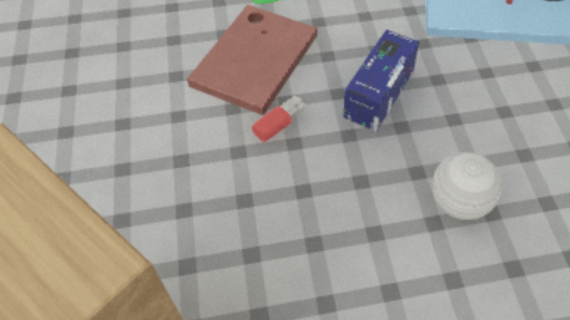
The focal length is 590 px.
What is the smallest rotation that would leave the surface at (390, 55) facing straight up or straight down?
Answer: approx. 0°
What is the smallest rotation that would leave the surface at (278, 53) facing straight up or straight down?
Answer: approx. 0°
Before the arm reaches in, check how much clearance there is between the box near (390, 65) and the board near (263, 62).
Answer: approx. 5 cm
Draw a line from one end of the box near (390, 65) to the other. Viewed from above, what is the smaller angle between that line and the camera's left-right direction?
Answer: approx. 60°
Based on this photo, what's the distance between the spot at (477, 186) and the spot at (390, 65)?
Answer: approx. 11 cm
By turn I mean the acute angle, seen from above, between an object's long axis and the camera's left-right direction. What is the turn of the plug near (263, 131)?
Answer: approx. 43°
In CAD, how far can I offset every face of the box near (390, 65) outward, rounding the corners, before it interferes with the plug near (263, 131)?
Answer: approx. 3 cm
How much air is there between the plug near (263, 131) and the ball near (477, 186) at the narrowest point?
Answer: approx. 11 cm
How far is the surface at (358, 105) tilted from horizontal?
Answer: approx. 90°
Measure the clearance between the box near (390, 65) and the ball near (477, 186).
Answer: approx. 6 cm
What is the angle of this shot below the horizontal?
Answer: approx. 56°
